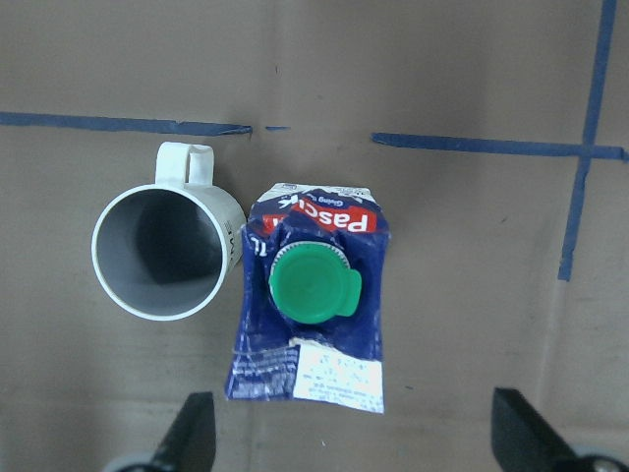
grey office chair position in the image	not in this picture
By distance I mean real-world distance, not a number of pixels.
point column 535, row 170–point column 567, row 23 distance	11.0 cm
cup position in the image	column 167, row 255
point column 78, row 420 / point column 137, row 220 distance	20.7 cm
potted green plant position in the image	not in the image
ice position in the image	ice not found
